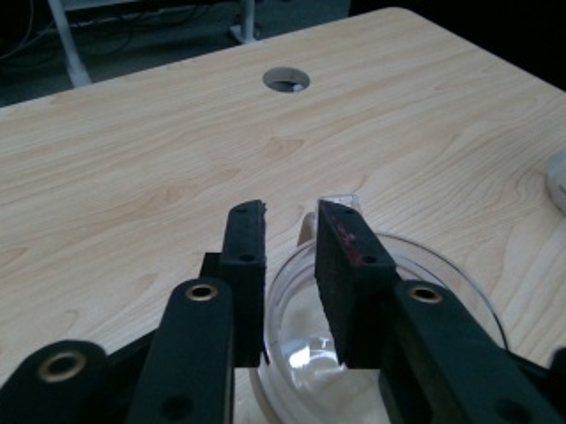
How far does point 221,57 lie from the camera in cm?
41.8

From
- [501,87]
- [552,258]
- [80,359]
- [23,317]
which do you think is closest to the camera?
[80,359]

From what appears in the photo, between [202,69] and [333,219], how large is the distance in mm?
353

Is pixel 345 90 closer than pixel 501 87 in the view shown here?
Yes

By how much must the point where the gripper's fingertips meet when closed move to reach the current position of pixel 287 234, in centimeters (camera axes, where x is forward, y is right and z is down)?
(16.0, 0.2, 0.8)

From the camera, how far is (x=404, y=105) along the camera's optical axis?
39.0 centimetres

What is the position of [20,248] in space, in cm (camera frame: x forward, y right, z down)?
(24.4, -17.7, 2.4)

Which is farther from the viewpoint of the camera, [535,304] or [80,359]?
[535,304]

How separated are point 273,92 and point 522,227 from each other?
244mm

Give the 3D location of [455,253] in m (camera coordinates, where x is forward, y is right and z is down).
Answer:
(0.277, 0.120, 0.029)

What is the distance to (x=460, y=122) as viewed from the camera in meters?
0.38

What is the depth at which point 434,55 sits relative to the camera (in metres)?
0.46

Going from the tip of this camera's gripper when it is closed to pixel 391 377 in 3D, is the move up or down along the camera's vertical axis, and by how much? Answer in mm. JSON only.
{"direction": "down", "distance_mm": 23}

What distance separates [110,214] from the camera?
0.27 metres

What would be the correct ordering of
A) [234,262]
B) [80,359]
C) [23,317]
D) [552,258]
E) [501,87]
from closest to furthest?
[80,359]
[234,262]
[23,317]
[552,258]
[501,87]

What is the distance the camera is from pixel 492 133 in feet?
1.22

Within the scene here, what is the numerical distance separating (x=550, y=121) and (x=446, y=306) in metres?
0.41

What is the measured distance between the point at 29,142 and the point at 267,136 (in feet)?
0.67

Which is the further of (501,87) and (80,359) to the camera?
(501,87)

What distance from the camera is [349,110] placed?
0.38m

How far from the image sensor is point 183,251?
0.26m

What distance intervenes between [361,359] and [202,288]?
0.04 meters

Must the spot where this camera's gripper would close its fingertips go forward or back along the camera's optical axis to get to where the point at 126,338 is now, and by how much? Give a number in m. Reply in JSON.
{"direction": "forward", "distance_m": 0.101}

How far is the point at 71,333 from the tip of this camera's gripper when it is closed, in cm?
17.0

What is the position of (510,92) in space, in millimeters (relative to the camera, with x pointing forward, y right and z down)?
(420, 237, -125)

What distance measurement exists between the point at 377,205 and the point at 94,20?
1545 millimetres

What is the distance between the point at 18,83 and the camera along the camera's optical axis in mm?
1396
